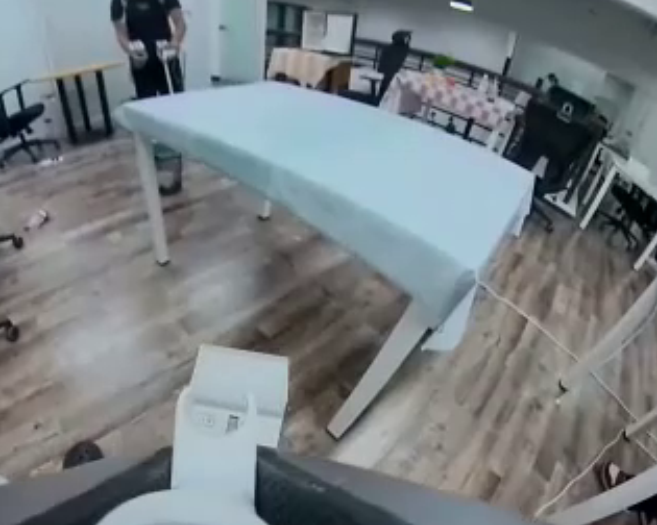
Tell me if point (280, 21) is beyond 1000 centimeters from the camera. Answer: no
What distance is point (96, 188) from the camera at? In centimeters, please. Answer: 177.2 centimeters
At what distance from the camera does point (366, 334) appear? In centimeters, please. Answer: 133.7 centimeters
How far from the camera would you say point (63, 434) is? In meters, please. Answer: 0.666 meters
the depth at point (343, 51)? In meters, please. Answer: 3.029 meters
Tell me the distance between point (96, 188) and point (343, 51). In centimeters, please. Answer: 269.9 centimeters
